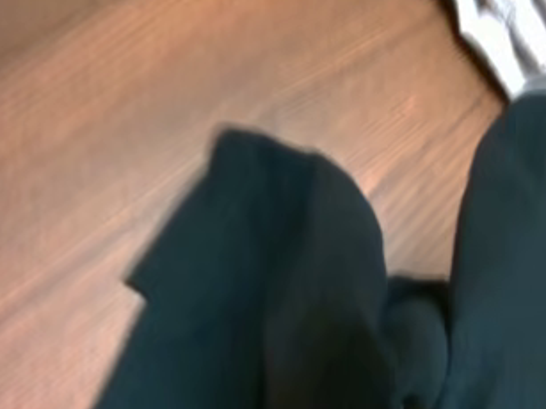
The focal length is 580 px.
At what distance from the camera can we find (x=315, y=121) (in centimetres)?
47.1

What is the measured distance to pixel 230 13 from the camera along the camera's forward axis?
50.4 cm

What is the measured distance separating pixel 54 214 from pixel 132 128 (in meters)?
0.08

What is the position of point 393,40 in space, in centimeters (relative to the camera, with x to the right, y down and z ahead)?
(10.6, -14.4, 49.6)

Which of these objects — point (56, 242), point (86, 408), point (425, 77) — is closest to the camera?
point (86, 408)

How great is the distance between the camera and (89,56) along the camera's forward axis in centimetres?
48.9

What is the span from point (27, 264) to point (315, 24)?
28.9cm

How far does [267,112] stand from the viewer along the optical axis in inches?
18.64

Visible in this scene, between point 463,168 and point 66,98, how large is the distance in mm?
313

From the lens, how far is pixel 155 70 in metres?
0.49

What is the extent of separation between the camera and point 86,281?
43.2 cm

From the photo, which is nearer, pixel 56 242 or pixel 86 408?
pixel 86 408

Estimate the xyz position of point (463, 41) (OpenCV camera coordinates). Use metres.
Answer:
(0.169, -0.146, 0.495)

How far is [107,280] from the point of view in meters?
0.43

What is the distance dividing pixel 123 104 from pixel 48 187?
0.08m

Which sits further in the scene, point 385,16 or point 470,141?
point 385,16

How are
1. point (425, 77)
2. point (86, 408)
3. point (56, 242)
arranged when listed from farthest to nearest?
point (425, 77)
point (56, 242)
point (86, 408)

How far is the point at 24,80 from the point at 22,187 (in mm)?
87

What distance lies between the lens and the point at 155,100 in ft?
1.56

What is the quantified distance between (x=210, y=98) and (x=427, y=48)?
19.0cm

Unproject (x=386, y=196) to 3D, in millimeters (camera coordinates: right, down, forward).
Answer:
(90, -6, 449)

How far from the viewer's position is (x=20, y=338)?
1.378 ft

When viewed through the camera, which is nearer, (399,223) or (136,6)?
(399,223)
